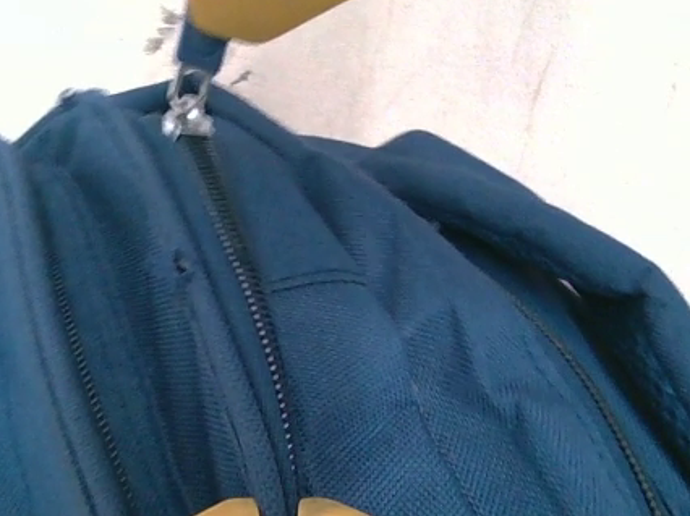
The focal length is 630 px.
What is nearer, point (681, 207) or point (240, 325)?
point (240, 325)

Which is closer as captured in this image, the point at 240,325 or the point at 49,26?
the point at 240,325

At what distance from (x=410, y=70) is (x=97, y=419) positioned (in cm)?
21.2

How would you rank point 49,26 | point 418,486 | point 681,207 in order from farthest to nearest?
1. point 49,26
2. point 681,207
3. point 418,486

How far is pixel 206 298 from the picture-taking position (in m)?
0.113

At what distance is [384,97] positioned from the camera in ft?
0.908

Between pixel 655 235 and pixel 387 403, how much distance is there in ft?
0.468

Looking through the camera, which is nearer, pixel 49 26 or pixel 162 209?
pixel 162 209

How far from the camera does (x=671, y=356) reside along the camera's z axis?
135mm

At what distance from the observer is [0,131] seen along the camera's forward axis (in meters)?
0.371

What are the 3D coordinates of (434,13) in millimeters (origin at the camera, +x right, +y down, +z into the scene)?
(38, -106, 286)

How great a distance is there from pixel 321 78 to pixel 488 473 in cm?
22.3

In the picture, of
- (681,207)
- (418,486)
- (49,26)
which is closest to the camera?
(418,486)

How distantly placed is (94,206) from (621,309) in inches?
4.66

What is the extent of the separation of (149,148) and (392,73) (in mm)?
166

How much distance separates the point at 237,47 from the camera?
32.4 centimetres

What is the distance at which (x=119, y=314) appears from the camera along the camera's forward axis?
0.401 ft

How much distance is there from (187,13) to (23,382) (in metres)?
0.076

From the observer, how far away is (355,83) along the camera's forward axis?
285 millimetres

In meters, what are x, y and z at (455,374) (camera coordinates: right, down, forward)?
(0.020, 0.021, 0.117)

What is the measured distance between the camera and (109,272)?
0.416 ft

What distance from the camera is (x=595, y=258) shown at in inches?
5.66

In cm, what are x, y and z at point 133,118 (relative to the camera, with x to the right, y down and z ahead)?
(-5.0, -3.3, 14.8)
